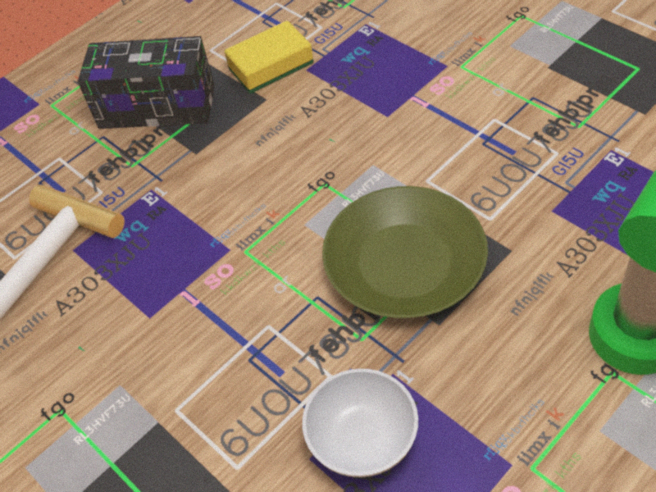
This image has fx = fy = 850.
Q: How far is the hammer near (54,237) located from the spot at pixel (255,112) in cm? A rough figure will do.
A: 28 cm
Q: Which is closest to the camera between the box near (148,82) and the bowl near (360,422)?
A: The bowl
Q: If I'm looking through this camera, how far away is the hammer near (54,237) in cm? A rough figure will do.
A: 90 cm
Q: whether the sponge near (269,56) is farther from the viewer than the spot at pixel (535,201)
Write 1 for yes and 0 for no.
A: 1
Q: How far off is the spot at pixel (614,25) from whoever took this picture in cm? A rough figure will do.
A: 104 cm
